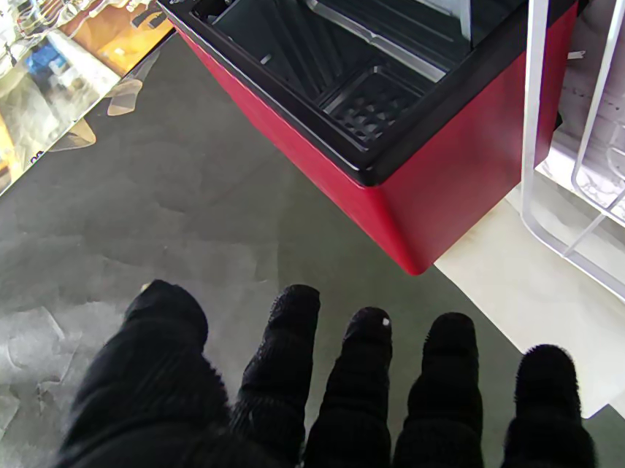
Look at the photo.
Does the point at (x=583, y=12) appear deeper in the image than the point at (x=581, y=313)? no
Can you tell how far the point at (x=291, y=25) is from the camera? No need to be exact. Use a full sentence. From where the picture was taken, the point at (x=291, y=25) is about 43 centimeters away.
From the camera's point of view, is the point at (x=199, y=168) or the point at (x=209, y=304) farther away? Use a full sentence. Between the point at (x=209, y=304) and the point at (x=199, y=168), the one lying at greater depth is the point at (x=199, y=168).
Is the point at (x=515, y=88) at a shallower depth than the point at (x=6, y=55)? yes
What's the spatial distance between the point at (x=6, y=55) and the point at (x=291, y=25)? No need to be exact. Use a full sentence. In the real scene, the point at (x=6, y=55) and the point at (x=291, y=25) are separated by 217 centimeters, point to point.
